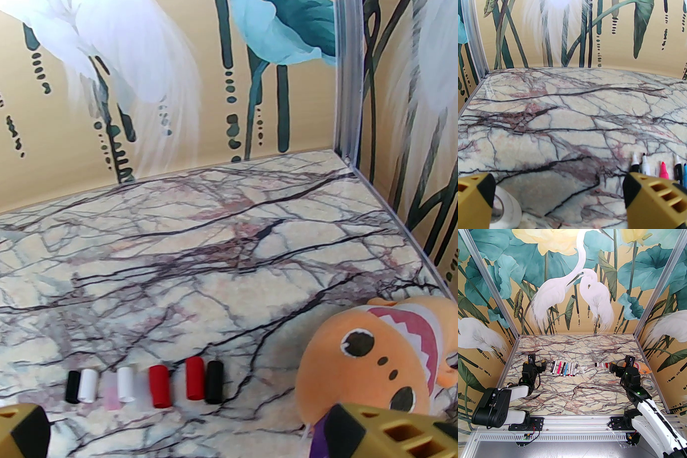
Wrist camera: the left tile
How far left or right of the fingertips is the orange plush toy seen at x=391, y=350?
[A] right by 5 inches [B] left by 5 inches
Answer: A
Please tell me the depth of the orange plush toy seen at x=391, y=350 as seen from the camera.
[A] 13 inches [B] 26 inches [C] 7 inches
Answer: C
